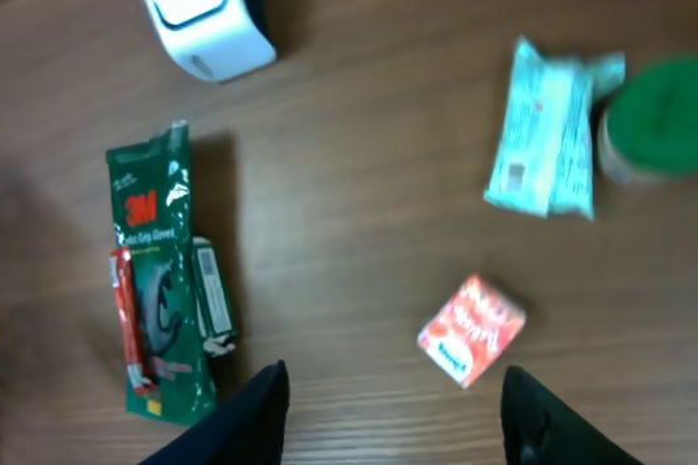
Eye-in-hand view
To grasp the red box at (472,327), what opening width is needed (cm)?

About 7.5 cm across.

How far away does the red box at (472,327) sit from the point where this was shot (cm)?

That's 32.7 cm.

